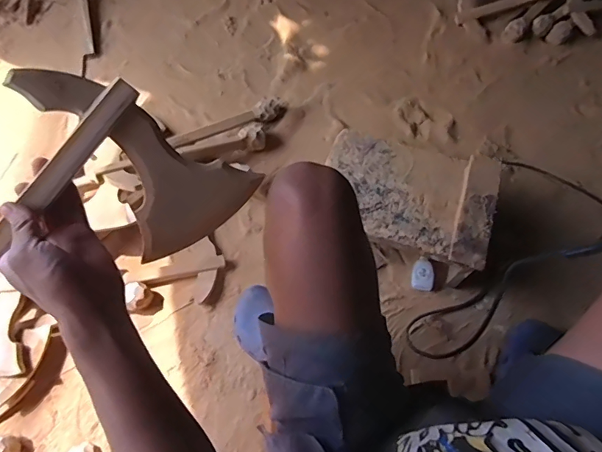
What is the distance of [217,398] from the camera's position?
81.8cm

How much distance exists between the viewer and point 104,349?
0.365 metres

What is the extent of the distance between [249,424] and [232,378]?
3.51 inches

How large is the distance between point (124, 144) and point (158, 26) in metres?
0.907

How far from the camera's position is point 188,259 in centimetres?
89.1

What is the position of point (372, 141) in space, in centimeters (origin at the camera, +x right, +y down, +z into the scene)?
(14.2, -16.8, 86.3)

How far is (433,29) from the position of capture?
120.5cm

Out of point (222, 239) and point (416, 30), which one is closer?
point (222, 239)

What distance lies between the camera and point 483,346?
823 millimetres

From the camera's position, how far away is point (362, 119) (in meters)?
1.094

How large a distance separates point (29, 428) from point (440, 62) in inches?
49.23

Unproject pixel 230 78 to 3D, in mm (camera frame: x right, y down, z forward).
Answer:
(-181, -381, 1114)

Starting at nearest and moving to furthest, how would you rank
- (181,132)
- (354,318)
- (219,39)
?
1. (354,318)
2. (181,132)
3. (219,39)

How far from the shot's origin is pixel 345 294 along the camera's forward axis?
44.2 cm

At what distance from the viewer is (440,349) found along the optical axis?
2.803 ft

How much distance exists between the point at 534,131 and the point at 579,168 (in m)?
0.135

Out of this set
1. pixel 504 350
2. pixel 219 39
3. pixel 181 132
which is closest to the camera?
pixel 504 350

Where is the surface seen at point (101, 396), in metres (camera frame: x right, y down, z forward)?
(-0.167, 0.142, 0.361)

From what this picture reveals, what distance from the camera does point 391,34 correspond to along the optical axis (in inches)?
47.40

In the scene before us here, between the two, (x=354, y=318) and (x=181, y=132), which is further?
(x=181, y=132)

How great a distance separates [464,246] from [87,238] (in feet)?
1.958

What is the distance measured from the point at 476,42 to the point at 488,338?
798 millimetres

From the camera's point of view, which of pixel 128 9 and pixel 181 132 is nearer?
pixel 181 132
